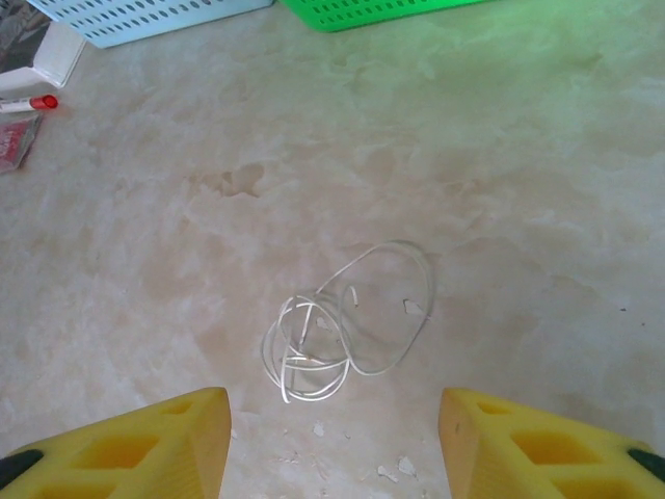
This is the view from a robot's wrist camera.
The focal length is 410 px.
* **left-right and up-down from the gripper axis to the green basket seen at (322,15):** left: 0.01 m / up: 0.10 m
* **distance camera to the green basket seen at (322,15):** 0.27 m
